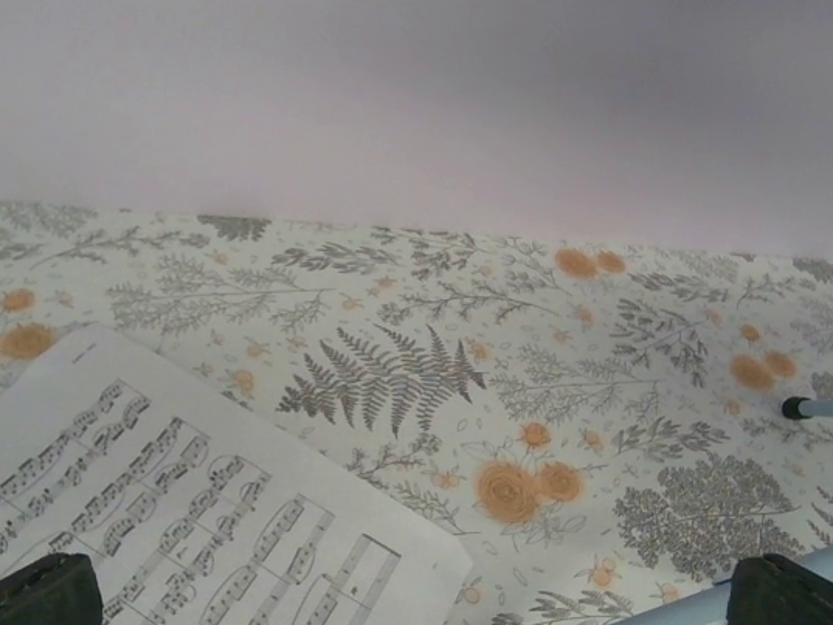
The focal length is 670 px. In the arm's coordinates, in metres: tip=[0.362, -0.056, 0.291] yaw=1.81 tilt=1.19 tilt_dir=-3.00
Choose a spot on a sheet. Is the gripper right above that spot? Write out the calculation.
Sheet: at (278, 582)
Spot straight below the gripper: below the image
Error right in the image: about -0.012 m
Error up in the image: about 0.117 m
Image right, in the arm's axes = (cos(yaw), sin(yaw)) = (cos(1.81), sin(1.81)) = (-0.237, 0.972)
Image up, in the arm's axes = (-sin(yaw), cos(yaw)) = (-0.972, -0.237)
Move = error right * image right + error up * image up = -0.012 * (-0.237, 0.972) + 0.117 * (-0.972, -0.237) = (-0.111, -0.039) m
Goal = tip + move = (0.362, -0.056) + (-0.111, -0.039) = (0.251, -0.095) m
Distance to move = sqrt((-0.111)^2 + (-0.039)^2) = 0.118 m
Lined up (within 0.02 m)? 0.118 >= 0.02, so no
